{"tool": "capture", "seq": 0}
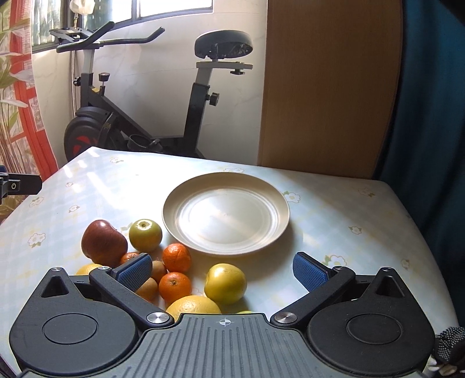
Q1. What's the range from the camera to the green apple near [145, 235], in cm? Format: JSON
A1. {"result_cm": 27.2}

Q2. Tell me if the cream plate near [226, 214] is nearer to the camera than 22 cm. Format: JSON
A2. {"result": false}

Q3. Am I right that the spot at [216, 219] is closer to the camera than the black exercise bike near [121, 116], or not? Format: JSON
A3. {"result": true}

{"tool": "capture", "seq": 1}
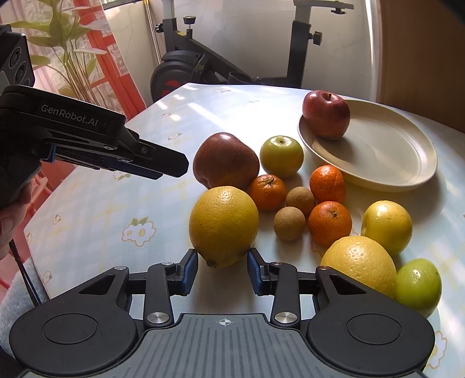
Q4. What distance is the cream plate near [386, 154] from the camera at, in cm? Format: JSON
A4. {"result_cm": 21.6}

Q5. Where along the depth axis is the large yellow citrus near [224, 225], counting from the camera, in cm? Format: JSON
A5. {"result_cm": 12.7}

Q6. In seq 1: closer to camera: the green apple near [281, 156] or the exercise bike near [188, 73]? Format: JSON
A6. {"result": "green apple"}

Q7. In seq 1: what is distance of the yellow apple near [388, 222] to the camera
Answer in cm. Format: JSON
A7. {"result_cm": 13.1}

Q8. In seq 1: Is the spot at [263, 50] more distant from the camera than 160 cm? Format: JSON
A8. {"result": false}

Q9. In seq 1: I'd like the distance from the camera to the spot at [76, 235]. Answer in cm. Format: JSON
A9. {"result_cm": 25.0}

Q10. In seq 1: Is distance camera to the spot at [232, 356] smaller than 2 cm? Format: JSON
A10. {"result": false}

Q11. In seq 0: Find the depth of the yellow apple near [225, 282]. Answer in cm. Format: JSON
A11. {"result_cm": 21.6}

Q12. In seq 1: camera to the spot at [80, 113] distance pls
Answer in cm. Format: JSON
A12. {"result_cm": 8.7}

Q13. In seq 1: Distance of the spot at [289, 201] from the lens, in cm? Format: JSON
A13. {"result_cm": 19.3}

